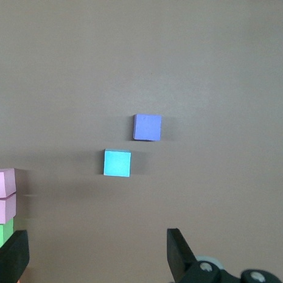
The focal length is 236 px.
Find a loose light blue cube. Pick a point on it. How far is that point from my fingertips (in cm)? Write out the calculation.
Where the fingertips would meet: at (98, 232), depth ~ 16.4 cm
Loose light blue cube: at (118, 164), depth ~ 55.6 cm
Ahead = object depth - fingertip depth = 55.6 - 16.4 = 39.2 cm
Right of the fingertips ~ 2.2 cm
Down from the fingertips ~ -2.0 cm
Distance = sqrt(ahead**2 + right**2 + down**2) = sqrt(39.2**2 + 2.2**2 + (-2.0)**2) = 39.3 cm
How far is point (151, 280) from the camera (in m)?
0.643
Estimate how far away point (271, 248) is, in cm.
63.2
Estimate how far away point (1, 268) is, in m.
0.115
